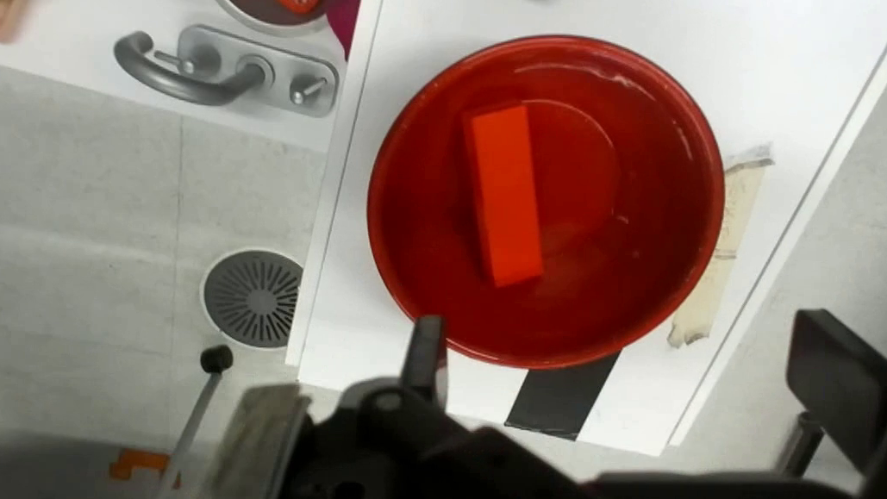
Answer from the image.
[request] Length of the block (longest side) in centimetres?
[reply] 8.5
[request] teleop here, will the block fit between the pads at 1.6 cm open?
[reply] no
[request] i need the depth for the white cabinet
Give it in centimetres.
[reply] 30.4
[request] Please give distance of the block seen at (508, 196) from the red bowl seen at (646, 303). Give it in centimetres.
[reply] 8.4
